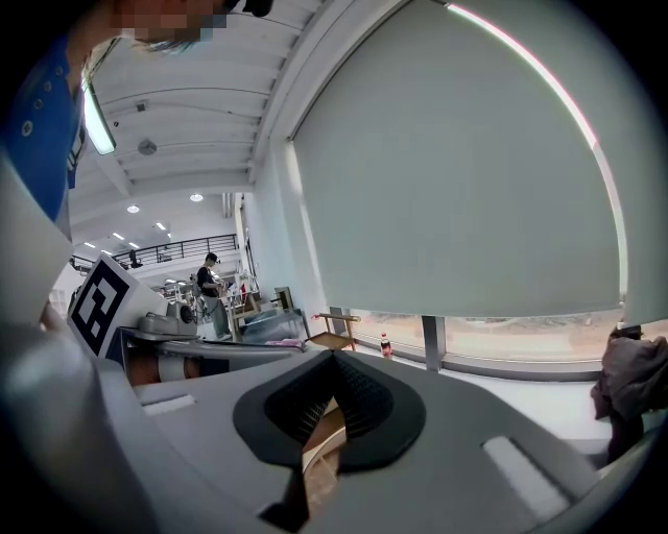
Operator: What is the direct line distance between pixel (287, 185) and pixel (256, 259), in cm?
Robot: approximately 181.1 cm
Operator: How much distance separates the camera from pixel (407, 160), in cm?
Robot: approximately 60.0 cm
Operator: Is pixel (414, 237) further away from the camera than pixel (254, 228)? (Y/N)
Robot: N
Operator: Farther one, pixel (256, 259) or pixel (287, 185)?
Robot: pixel (256, 259)
Operator: Need the closer of pixel (440, 248) and pixel (383, 238) to the camera.
Robot: pixel (440, 248)
Operator: Next, the distance between pixel (407, 160) and pixel (383, 238). Answer in cm.
Robot: approximately 40.3 cm
Operator: Work out how far pixel (440, 248) is from pixel (254, 228). Answer in cm.
Robot: approximately 275.3 cm
